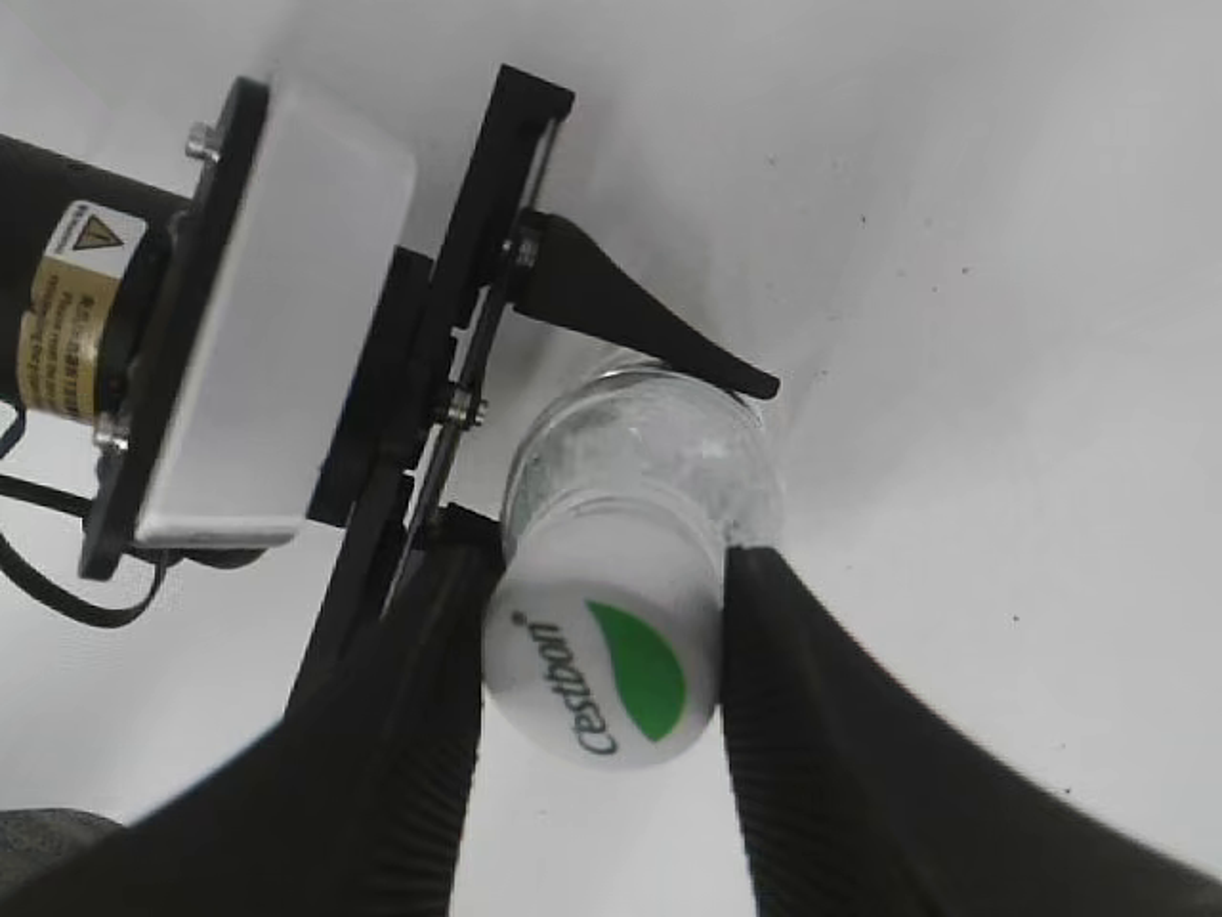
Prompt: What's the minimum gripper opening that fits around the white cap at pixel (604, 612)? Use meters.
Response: 0.029

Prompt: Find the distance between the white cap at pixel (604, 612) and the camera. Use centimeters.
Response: 11.2

